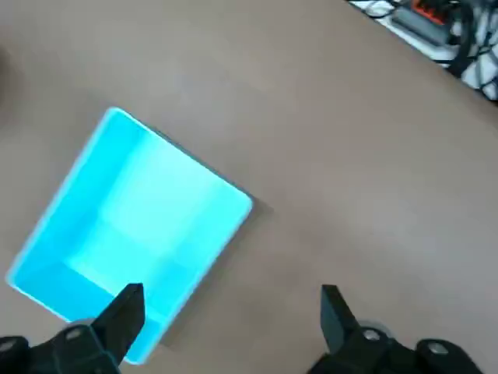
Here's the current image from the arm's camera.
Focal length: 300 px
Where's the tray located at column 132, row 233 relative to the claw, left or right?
left
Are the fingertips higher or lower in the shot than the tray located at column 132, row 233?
lower
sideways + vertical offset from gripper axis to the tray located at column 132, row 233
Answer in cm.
left by 21.2 cm; down by 7.5 cm
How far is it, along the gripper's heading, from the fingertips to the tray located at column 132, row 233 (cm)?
roughly 38.0 cm
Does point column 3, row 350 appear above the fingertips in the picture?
no
